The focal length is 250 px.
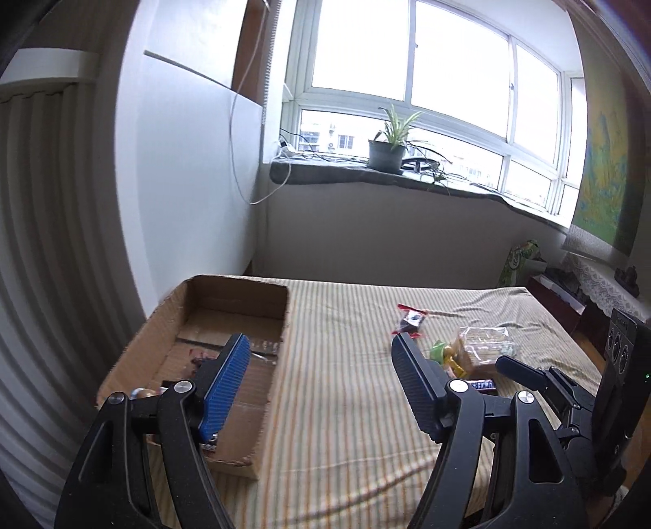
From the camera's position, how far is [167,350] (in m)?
0.276

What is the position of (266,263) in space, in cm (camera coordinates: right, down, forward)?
(-20.6, -2.6, 92.5)

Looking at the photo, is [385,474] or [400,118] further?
[400,118]

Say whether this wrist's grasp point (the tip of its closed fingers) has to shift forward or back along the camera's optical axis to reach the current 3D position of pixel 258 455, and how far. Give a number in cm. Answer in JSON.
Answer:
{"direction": "forward", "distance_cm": 2.8}

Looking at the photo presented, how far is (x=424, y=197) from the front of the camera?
79.5 cm

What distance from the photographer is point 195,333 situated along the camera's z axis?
0.316m

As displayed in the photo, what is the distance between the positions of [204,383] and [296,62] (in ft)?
5.365

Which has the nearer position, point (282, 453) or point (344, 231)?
point (282, 453)

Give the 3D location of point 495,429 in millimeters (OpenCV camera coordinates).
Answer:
(51, 46, 49)

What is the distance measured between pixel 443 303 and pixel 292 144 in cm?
125.6

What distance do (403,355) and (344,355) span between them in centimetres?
24.8

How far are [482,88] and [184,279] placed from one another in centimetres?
205.2

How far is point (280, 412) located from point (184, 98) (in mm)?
424

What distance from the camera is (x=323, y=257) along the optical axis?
898 mm

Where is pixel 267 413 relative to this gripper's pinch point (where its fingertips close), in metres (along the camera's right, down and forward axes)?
(-0.043, 0.081, 0.046)

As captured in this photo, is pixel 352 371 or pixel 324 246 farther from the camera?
pixel 324 246

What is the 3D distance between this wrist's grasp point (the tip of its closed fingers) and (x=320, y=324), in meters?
0.251

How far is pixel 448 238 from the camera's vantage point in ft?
2.831

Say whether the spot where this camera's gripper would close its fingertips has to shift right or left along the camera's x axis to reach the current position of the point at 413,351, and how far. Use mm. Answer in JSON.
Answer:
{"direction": "right", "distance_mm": 35}

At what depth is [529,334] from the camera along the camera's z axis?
0.372 metres

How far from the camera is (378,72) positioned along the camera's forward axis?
116.4cm

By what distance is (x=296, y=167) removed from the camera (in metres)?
0.762

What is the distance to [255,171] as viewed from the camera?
2.352 feet

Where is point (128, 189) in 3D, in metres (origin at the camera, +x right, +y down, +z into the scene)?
(-0.197, -0.083, 0.190)

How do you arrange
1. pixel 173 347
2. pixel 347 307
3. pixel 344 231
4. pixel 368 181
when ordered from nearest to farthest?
pixel 173 347
pixel 347 307
pixel 368 181
pixel 344 231

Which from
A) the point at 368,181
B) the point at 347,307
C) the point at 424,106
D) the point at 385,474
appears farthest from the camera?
the point at 424,106

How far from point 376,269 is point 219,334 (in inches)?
27.30
